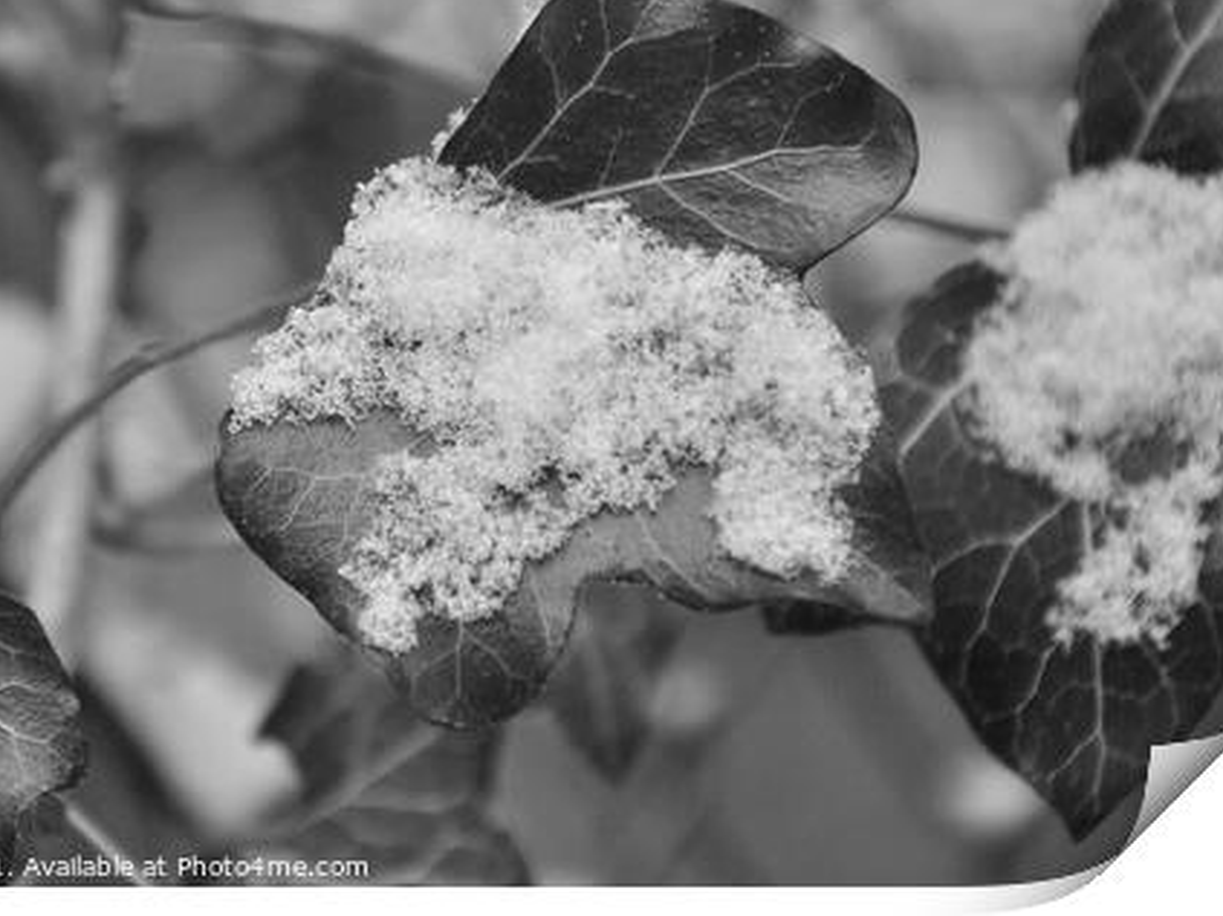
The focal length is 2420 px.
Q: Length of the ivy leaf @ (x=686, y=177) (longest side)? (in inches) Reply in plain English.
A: Judging from the image, the ivy leaf @ (x=686, y=177) is about 2.3 inches long.
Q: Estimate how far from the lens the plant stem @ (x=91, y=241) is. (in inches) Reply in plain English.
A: The camera's distance to the plant stem @ (x=91, y=241) comes out to 8.2 inches.
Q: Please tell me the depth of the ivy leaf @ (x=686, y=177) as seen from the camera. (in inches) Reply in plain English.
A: The scene depth at the ivy leaf @ (x=686, y=177) is 7.3 inches.
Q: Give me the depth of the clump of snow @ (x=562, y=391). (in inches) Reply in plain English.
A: The z-distance from the camera to the clump of snow @ (x=562, y=391) is 7.2 inches.
